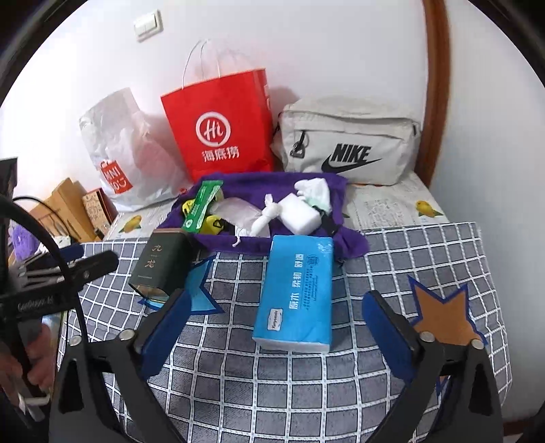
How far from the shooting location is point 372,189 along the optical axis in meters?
0.459

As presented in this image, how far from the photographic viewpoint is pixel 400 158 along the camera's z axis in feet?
1.383

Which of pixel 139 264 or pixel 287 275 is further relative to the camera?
pixel 139 264

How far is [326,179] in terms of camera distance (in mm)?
451

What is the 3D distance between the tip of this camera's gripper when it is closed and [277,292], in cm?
12.4

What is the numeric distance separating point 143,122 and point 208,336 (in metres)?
0.505

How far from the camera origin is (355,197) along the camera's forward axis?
17.54 inches

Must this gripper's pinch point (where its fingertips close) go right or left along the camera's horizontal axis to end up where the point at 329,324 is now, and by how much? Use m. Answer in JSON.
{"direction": "right", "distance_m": 0.057}

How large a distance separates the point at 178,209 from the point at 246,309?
0.257 metres

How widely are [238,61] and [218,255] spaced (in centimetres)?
49.2

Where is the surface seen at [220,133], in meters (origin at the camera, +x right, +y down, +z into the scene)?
(-0.127, -0.223, 0.426)

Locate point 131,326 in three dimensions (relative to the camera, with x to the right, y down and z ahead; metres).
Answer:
(-0.254, 0.166, 0.274)

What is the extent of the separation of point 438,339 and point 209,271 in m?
0.387

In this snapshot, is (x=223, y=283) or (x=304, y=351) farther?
(x=223, y=283)

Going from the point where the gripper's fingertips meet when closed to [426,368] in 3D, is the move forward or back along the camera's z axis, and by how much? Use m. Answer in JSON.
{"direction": "back", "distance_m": 0.083}

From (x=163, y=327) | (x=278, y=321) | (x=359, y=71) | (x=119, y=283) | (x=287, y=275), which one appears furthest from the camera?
(x=359, y=71)

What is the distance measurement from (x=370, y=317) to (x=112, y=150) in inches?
22.11

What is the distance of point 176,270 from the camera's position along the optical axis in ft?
1.015

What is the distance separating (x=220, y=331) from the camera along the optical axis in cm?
27.1

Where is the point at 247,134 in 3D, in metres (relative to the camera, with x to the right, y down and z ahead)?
(-0.065, -0.215, 0.427)

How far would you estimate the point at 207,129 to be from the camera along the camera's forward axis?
42.1 cm

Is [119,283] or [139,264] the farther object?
[119,283]

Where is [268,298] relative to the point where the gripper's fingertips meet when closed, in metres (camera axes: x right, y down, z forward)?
(-0.011, 0.044, 0.116)

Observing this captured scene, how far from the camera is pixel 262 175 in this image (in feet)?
1.590

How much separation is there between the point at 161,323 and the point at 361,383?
9.30 inches

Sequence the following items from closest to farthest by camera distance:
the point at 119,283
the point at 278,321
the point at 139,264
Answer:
the point at 278,321
the point at 139,264
the point at 119,283

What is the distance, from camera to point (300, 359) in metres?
0.232
